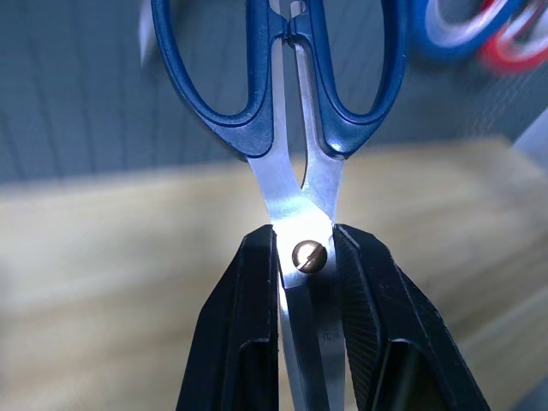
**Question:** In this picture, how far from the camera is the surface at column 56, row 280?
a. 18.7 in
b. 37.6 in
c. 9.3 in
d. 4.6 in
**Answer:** c.

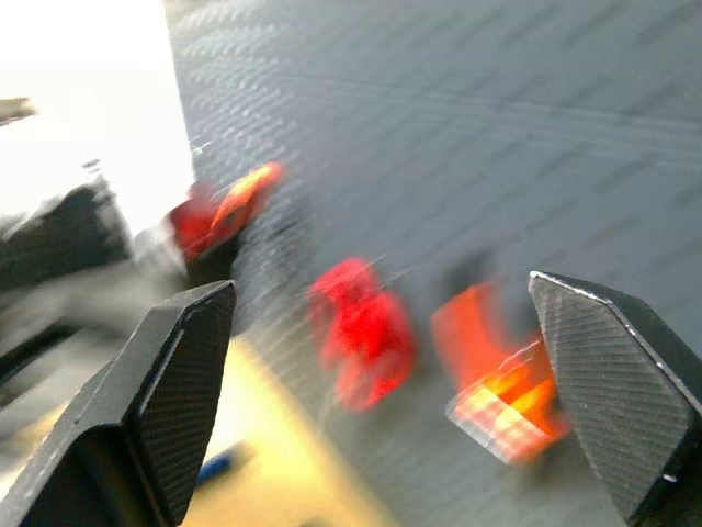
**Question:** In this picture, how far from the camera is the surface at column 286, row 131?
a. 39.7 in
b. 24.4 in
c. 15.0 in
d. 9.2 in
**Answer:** c.

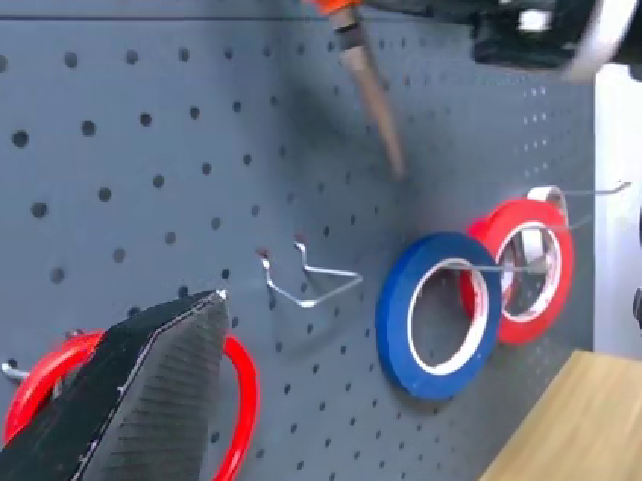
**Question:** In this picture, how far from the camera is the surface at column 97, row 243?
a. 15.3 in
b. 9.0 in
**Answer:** b.

